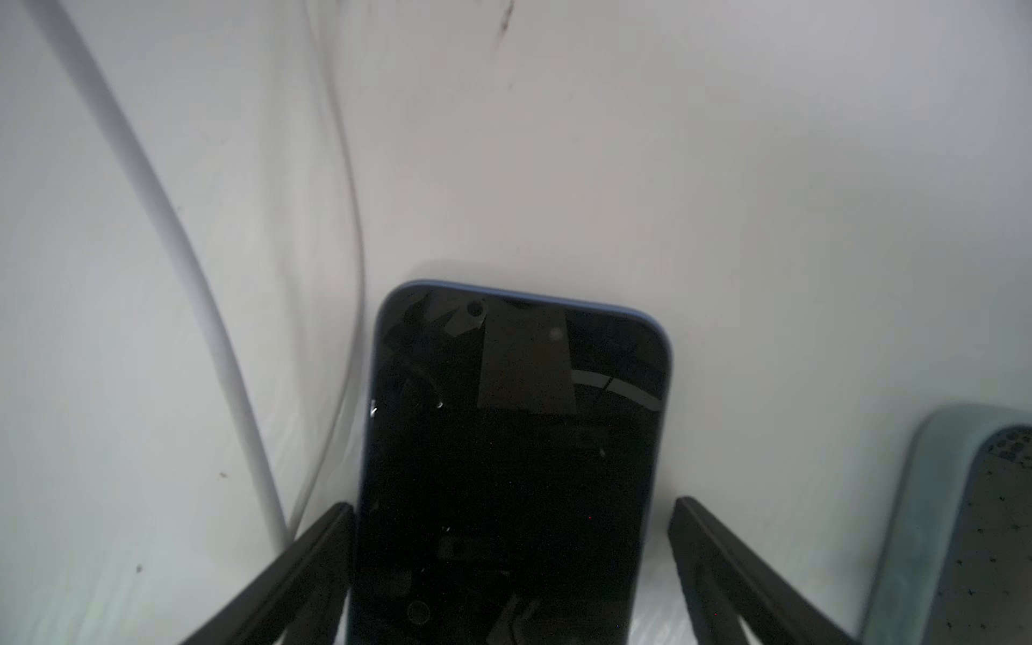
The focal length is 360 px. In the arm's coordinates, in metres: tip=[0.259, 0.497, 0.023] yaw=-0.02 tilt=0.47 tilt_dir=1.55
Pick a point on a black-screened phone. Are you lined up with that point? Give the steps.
Black-screened phone: at (514, 447)
Where the gripper would land: (513, 521)
Error right in the picture ≈ 0.000 m
Error up in the picture ≈ 0.020 m
Picture right, in the arm's axes = (cos(yaw), sin(yaw)) = (cos(-0.02), sin(-0.02)) = (1.000, -0.020)
Picture up, in the arm's axes = (-sin(yaw), cos(yaw)) = (0.020, 1.000)
Move = error right × picture right + error up × picture up = 0.000 × (1.000, -0.020) + 0.020 × (0.020, 1.000) = (0.000, 0.020) m
New position = tip + move = (0.259, 0.497) + (0.000, 0.020) = (0.259, 0.517) m
Length of the move = √(0.000² + 0.020²) = 0.02000 m
Lined up (within 0.02 m)? 0.02000 ≥ 0.02, so no
